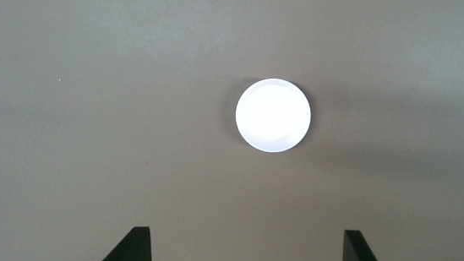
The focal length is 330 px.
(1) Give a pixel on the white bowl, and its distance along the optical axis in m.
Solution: [273, 116], 0.563 metres
